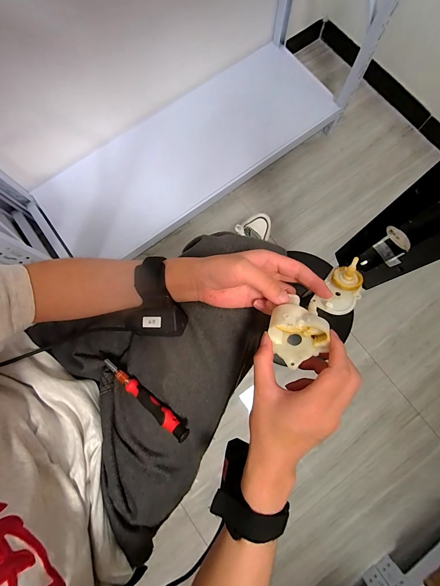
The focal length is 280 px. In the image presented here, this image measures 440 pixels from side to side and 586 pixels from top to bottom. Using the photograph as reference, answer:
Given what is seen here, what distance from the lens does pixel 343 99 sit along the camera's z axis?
1031mm

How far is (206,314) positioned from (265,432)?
0.482 ft

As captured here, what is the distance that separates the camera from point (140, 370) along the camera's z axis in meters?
0.356

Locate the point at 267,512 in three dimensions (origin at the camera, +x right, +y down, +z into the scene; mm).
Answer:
(44, 204, 255)

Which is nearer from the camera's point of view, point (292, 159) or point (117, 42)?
point (117, 42)

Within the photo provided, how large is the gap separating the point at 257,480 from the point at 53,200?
3.576ft

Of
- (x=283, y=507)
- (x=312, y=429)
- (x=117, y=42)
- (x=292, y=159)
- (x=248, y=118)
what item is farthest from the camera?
(x=292, y=159)

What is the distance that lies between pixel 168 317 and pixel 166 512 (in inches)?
10.72

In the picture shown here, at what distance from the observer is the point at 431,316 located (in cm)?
101.0

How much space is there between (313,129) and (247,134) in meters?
0.265

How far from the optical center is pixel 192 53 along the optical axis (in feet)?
2.905

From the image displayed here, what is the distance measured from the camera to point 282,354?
0.285 meters

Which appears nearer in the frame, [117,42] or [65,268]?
[65,268]

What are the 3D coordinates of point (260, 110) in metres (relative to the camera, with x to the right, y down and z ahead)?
(0.145, -0.650, 0.979)

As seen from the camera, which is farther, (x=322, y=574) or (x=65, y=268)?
(x=322, y=574)

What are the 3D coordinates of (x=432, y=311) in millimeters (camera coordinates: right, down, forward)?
(780, 68, 1012)

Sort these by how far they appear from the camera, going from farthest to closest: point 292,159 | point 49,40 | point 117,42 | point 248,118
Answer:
point 292,159, point 248,118, point 117,42, point 49,40

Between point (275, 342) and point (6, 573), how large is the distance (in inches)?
10.70

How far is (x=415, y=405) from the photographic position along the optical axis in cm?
93.3

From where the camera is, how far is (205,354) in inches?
13.27

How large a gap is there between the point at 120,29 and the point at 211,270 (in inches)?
32.89

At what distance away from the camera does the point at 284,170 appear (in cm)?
113.5

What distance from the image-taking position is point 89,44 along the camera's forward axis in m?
0.716
